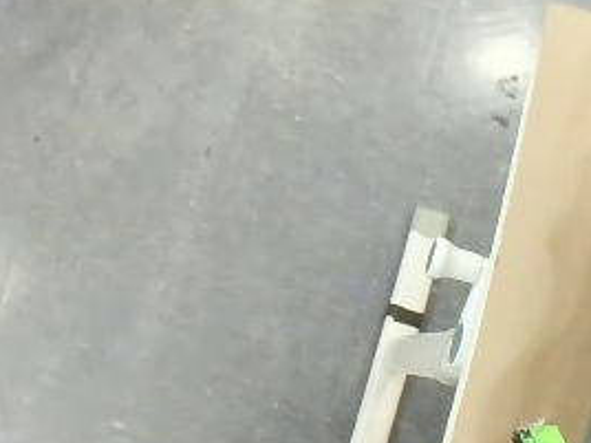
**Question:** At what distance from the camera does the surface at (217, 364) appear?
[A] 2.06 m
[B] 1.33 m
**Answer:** [B] 1.33 m

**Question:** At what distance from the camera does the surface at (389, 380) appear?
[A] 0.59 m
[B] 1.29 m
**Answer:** [B] 1.29 m

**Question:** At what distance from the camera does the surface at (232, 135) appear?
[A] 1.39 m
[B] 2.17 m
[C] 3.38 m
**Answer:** [A] 1.39 m

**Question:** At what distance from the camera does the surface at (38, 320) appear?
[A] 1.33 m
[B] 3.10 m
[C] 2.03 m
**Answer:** [A] 1.33 m

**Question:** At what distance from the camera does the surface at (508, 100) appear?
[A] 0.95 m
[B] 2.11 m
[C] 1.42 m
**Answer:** [C] 1.42 m

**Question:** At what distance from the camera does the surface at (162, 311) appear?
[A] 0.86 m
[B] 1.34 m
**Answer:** [B] 1.34 m

